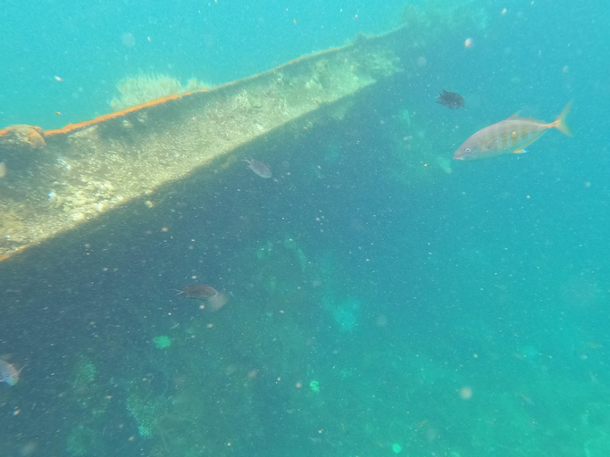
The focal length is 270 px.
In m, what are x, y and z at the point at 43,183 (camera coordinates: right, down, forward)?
(-3.59, -0.62, 3.85)

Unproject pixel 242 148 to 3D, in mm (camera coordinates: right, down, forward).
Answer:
(-1210, -1575, 5303)

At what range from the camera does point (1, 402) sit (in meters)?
3.91

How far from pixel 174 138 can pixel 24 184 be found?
6.68 feet

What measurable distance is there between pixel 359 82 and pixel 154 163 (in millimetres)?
5586

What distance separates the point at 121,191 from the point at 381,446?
765cm

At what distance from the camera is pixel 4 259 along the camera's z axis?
362 centimetres

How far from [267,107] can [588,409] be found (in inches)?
480

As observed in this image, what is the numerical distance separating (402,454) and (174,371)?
18.2 feet

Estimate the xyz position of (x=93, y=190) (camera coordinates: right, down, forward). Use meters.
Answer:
(-3.13, -0.57, 4.12)

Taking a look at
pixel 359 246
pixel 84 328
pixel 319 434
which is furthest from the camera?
pixel 359 246

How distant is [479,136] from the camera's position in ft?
12.3

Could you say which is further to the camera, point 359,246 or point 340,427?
point 359,246

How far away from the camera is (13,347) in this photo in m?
3.92

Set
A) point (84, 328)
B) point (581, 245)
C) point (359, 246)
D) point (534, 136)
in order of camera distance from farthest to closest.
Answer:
point (581, 245)
point (359, 246)
point (84, 328)
point (534, 136)

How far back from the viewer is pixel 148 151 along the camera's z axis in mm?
4536

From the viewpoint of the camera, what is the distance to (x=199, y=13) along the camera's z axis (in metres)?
25.4

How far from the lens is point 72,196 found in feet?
13.2

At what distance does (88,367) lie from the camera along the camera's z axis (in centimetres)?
451

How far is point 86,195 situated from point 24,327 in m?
2.03

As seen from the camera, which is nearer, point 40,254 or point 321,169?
point 40,254

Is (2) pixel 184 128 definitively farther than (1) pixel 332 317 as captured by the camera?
No

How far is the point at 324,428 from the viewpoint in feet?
20.2
